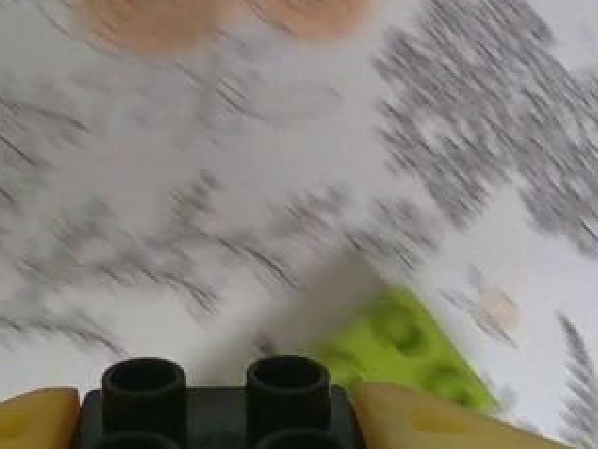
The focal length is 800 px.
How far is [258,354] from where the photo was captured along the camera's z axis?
7.51 inches

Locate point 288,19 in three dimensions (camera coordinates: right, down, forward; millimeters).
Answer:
(-3, -51, 196)

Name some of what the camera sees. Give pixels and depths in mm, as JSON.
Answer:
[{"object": "green lego", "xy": [415, 345], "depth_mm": 175}]

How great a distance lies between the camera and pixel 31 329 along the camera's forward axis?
0.603 feet

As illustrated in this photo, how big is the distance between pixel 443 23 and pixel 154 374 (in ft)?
0.45

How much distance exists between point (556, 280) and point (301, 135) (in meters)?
0.07

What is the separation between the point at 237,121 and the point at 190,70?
0.056 ft

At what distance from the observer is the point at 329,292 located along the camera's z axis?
19.4 centimetres

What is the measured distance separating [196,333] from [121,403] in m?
0.10

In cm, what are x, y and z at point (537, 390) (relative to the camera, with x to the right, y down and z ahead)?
(5.5, 3.8, 19.9)

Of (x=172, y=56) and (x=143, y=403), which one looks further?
(x=172, y=56)

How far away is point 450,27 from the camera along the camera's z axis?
201 mm

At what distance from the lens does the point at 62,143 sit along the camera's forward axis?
7.36 inches

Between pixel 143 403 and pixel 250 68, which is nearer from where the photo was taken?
pixel 143 403

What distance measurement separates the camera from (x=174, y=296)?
0.19 m

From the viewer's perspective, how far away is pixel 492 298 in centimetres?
19.9

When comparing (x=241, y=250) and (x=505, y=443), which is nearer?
(x=505, y=443)

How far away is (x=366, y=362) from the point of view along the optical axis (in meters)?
0.17
